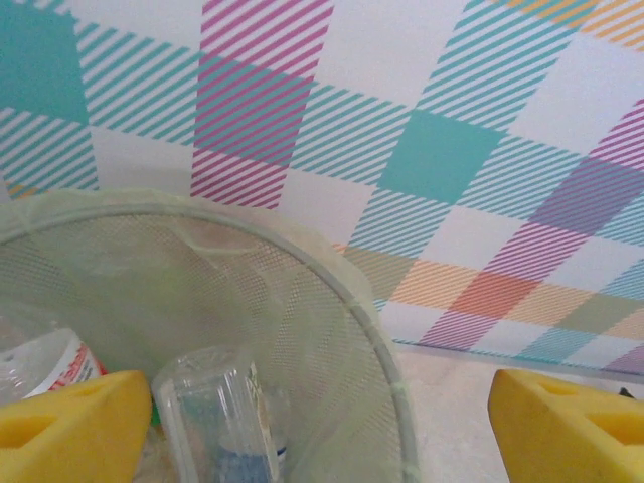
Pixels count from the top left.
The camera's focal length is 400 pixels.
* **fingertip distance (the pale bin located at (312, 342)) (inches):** 6.7
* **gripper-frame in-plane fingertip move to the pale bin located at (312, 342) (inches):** left: 0.1 and down: 4.0
